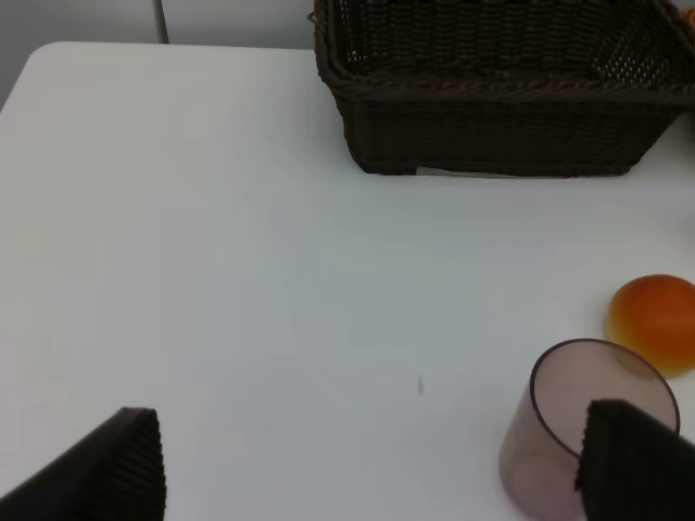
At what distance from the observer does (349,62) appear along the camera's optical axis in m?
0.59

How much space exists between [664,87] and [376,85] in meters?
0.20

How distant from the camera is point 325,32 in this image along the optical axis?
0.51m

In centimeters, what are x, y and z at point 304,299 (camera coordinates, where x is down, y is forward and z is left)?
(2.4, 45.8, 3.4)

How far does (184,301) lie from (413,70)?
0.32m

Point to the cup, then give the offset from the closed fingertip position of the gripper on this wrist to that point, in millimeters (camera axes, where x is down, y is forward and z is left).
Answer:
(554,435), offset (46, 170, -85)

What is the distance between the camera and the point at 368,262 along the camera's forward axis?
482 mm

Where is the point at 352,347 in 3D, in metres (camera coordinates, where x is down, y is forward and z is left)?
(0.055, 0.434, 0.001)

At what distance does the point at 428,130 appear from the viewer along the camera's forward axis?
1.640 ft

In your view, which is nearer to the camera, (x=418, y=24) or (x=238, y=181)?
(x=238, y=181)

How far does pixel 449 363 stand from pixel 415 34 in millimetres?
328

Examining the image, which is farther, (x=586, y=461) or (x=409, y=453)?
(x=409, y=453)

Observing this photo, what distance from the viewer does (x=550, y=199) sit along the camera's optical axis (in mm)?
537

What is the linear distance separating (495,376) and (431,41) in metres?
0.34

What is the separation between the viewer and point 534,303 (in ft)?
1.53

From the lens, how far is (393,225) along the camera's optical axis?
20.02 inches

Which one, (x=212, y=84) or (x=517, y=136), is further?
(x=212, y=84)

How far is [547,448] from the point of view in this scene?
30.3 centimetres
